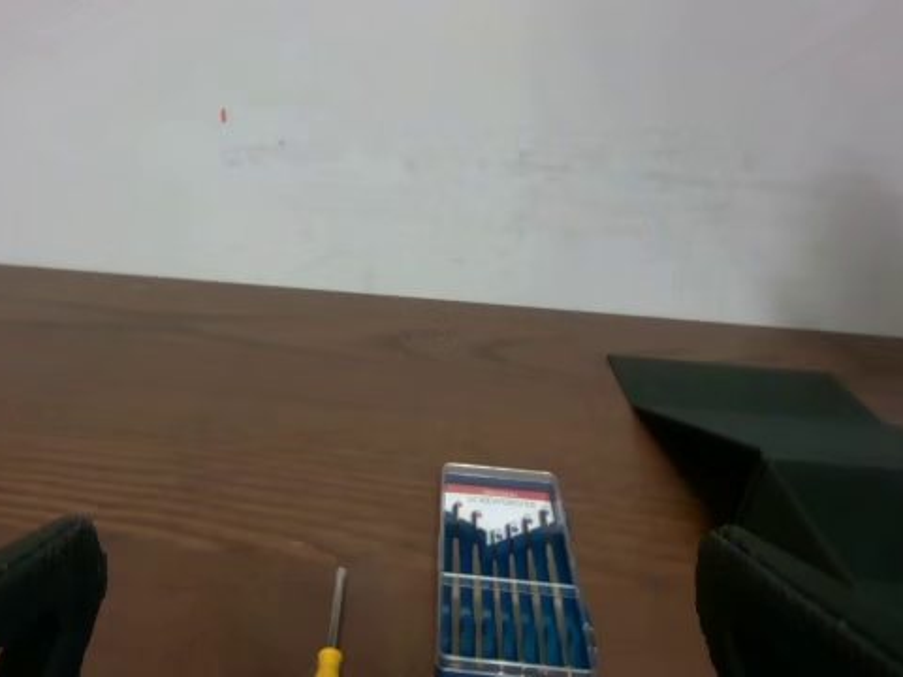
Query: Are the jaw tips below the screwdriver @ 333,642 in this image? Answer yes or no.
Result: No.
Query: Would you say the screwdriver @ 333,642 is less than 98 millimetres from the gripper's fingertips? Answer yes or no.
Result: No.
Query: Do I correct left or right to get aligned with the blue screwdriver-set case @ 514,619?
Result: right
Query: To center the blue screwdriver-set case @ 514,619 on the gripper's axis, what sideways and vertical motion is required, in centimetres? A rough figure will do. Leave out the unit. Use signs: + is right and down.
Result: [5, 17]
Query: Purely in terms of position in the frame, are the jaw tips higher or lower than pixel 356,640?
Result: Higher.
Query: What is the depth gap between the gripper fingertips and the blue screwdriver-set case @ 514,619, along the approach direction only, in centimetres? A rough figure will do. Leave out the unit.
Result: 13
